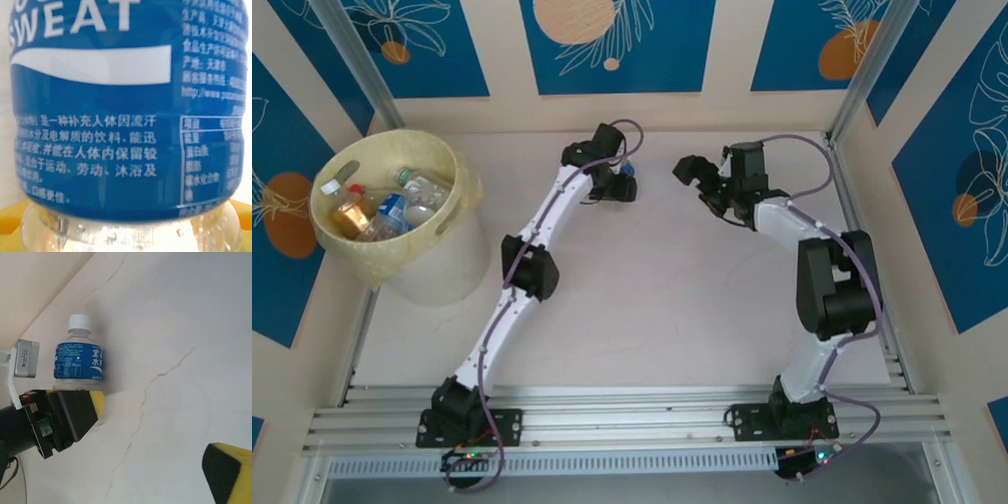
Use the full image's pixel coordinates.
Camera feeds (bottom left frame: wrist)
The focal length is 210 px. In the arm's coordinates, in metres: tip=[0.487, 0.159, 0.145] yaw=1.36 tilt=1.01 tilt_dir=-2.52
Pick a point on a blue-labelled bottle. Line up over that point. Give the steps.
Blue-labelled bottle: at (78, 359)
Spot straight below the gripper: (218, 431)
Offset right in the image ≈ -0.141 m
Offset up in the image ≈ 0.078 m
Image right, in the arm's axes = (cos(yaw), sin(yaw)) = (cos(1.36), sin(1.36)) = (0.209, 0.978)
Image up, in the arm's axes = (-sin(yaw), cos(yaw)) = (-0.978, 0.209)
Move = offset right · image right + offset up · image up = -0.141 · (0.209, 0.978) + 0.078 · (-0.978, 0.209) = (-0.106, -0.122) m
New position = tip + move = (0.487, 0.159) + (-0.106, -0.122) = (0.381, 0.037) m
Distance to move = √((-0.106)² + (-0.122)²) = 0.162 m
Lined up before moving (within 0.02 m)? 0.162 ≥ 0.02, so no
